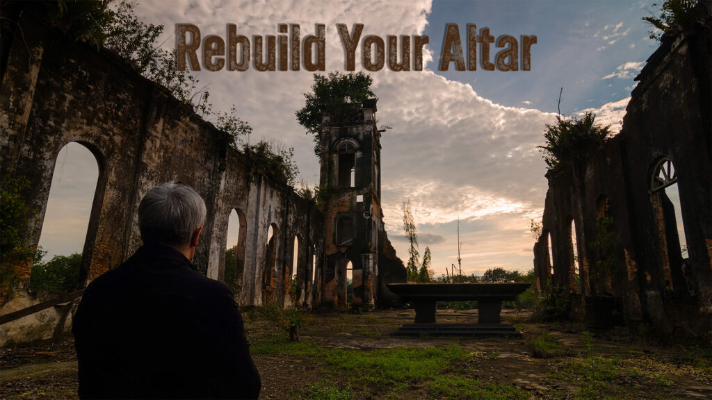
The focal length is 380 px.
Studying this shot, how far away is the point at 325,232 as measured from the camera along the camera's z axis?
1892 centimetres

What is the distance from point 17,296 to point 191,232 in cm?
539

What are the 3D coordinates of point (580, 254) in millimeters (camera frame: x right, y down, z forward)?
(6507, 1584, 11008)

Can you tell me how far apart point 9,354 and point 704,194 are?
10.1 meters

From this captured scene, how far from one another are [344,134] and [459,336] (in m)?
14.3

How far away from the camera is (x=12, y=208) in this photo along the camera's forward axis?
4898mm

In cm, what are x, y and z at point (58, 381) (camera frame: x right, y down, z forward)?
(-318, 194, 405)

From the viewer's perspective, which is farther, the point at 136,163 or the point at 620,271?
the point at 620,271

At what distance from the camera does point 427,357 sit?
221 inches

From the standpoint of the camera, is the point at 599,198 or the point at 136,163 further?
the point at 599,198

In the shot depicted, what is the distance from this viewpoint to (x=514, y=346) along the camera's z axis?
6.77 metres

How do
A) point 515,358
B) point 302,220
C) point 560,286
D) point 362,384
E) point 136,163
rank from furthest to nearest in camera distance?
1. point 302,220
2. point 560,286
3. point 136,163
4. point 515,358
5. point 362,384

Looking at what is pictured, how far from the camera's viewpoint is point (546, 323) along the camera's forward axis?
437 inches

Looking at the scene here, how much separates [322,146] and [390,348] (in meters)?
15.2

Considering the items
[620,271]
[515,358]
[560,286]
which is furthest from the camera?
[560,286]

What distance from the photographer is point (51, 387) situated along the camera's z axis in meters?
3.83

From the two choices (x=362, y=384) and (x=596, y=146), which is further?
(x=596, y=146)

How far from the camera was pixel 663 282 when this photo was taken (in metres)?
7.26

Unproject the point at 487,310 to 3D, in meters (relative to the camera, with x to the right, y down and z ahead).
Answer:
(3.14, 2.63, 9.04)

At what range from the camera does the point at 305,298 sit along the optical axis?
16156 millimetres

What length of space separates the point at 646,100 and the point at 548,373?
242 inches

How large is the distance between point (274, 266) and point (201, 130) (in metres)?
5.66

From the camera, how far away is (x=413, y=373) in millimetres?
4586
